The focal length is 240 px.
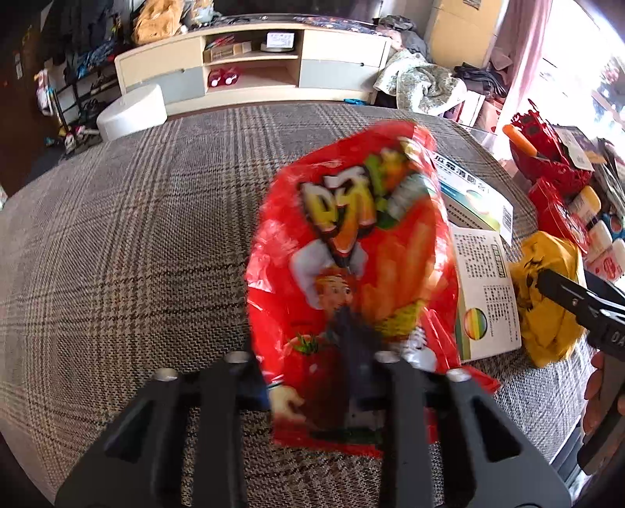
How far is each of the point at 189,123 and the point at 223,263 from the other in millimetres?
224

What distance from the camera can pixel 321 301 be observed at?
11.0 cm

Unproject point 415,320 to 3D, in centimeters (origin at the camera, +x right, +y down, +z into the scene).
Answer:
(4.6, 3.1, 9.8)

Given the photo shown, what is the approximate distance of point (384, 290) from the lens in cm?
10.9

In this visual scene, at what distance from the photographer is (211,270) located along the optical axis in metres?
0.15

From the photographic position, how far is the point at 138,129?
72.0 cm

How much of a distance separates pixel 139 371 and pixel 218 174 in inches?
6.83

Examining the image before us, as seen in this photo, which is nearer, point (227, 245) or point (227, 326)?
point (227, 326)

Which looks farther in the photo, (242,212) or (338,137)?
(338,137)

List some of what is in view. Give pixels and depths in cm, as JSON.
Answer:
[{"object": "white stool", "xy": [132, 113], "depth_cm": 64.4}, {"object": "red snack bag", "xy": [355, 249], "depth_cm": 11.9}, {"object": "TV cabinet", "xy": [249, 65], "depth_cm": 113.4}]

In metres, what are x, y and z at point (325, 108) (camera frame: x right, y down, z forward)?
(0.017, -0.202, 0.297)

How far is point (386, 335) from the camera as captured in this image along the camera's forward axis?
10.1cm

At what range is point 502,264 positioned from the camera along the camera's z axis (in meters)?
0.14

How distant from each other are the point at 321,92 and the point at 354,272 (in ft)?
4.51

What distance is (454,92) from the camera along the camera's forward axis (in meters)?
1.01

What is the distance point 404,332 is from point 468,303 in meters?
0.06

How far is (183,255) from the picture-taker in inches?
6.05

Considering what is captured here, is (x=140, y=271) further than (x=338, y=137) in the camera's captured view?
No
